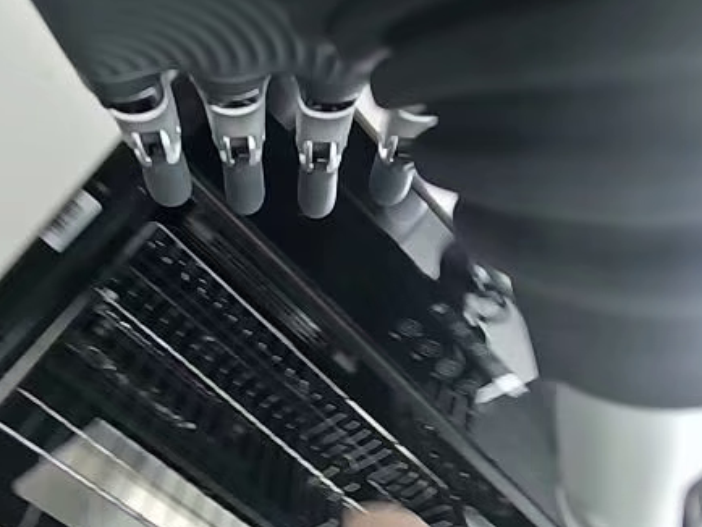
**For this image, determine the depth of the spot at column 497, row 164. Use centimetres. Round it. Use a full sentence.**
The distance between the lens and the spot at column 497, row 164 is 7 cm.

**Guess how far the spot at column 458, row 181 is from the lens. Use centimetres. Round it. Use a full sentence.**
The camera sees the spot at column 458, row 181 at a depth of 8 cm.

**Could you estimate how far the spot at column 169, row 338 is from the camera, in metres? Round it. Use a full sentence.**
The spot at column 169, row 338 has a depth from the camera of 0.47 m.

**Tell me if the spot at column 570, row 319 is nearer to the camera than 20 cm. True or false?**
True

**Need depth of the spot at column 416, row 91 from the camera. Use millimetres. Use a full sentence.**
In camera coordinates, the spot at column 416, row 91 has a depth of 75 mm.

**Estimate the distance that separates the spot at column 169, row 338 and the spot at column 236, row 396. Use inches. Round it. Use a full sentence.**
The actual distance between the spot at column 169, row 338 and the spot at column 236, row 396 is close to 4 in.

